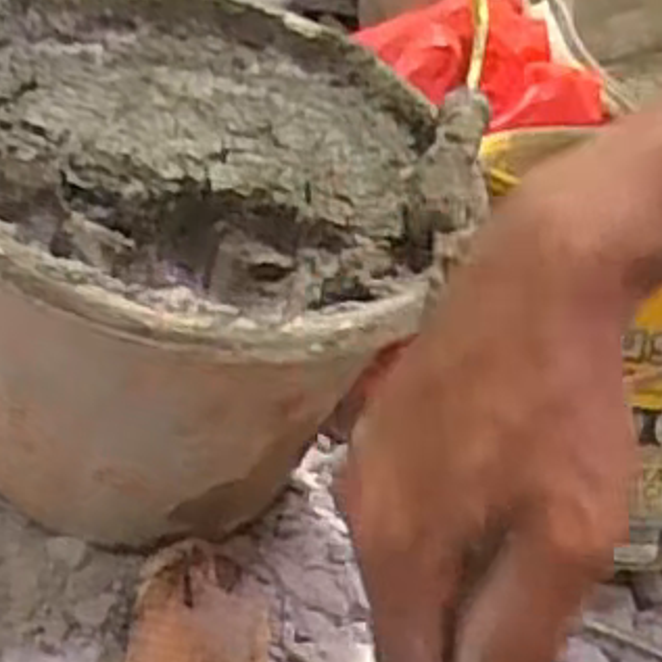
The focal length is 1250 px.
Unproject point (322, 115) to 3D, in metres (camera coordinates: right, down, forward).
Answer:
(-0.005, -0.109, 0.641)

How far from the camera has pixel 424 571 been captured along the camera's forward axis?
34.4 cm

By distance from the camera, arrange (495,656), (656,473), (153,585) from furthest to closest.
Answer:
(656,473) > (153,585) > (495,656)

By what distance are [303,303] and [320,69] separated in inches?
6.12

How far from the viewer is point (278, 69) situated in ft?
2.196

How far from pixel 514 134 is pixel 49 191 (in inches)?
10.85

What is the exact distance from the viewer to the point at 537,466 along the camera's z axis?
32.7cm

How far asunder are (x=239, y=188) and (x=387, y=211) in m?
0.072

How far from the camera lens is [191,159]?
0.601 meters

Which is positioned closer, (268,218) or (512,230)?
(512,230)

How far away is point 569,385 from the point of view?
328 millimetres

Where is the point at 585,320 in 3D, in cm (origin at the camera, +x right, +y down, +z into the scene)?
(6.6, -0.2, 32.9)

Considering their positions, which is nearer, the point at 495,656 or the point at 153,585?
the point at 495,656

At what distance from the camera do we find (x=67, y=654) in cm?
55.5

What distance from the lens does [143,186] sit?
588mm

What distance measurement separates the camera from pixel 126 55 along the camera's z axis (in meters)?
0.650

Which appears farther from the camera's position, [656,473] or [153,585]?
[656,473]

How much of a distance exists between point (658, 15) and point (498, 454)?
71.5 centimetres

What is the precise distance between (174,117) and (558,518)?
14.16 inches

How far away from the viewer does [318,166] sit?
612 mm

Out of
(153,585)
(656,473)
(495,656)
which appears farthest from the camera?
(656,473)

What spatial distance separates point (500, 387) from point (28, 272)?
20.8 cm

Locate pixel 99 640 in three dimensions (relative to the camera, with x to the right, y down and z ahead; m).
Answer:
(-0.106, 0.142, 0.561)
